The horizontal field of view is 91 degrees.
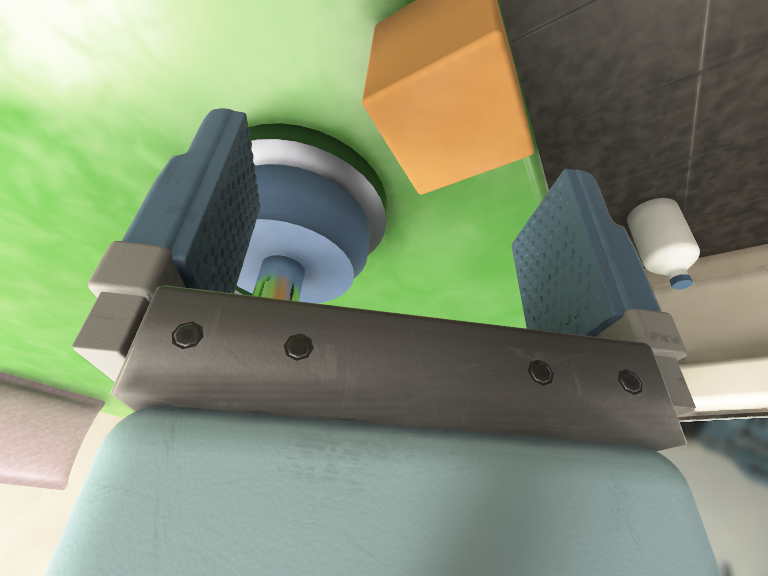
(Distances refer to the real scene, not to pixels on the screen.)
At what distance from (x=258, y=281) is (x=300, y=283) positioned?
0.024 metres

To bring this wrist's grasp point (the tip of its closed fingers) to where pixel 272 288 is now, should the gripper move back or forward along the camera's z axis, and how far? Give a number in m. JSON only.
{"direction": "forward", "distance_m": 0.081}

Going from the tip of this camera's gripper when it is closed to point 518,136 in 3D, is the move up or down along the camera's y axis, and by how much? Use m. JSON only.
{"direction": "up", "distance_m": 0.023}

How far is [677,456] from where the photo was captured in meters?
1.274

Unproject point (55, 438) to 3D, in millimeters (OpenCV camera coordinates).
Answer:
(-588, 270, 680)

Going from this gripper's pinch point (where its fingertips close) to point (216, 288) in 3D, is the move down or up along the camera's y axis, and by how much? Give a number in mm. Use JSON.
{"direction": "down", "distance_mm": 33}

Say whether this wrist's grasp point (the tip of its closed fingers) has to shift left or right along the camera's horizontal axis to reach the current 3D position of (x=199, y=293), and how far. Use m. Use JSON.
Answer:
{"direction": "left", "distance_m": 0.038}

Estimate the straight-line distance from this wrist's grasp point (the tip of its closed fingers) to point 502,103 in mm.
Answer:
47

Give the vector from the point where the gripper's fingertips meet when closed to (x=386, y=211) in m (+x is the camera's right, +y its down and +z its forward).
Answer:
(-0.004, -0.018, 0.125)

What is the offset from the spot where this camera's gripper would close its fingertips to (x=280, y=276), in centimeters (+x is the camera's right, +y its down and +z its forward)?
(-6.4, 2.7, 8.6)

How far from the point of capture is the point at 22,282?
14.98 inches

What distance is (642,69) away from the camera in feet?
3.248

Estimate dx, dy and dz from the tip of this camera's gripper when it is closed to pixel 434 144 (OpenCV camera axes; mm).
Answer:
(14, -22, 20)

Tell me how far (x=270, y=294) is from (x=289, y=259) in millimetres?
26

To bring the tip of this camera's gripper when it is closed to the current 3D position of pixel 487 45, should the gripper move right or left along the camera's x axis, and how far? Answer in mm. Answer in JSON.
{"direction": "right", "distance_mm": 26}

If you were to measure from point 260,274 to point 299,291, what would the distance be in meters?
0.024

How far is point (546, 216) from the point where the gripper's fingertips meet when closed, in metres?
0.048

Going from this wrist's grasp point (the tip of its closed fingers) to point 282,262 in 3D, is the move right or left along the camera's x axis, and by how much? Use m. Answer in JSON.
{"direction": "left", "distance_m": 0.064}

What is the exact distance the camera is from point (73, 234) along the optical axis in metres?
0.309

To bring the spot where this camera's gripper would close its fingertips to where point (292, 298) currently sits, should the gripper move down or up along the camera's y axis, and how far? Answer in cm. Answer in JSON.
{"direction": "down", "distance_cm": 3.9}
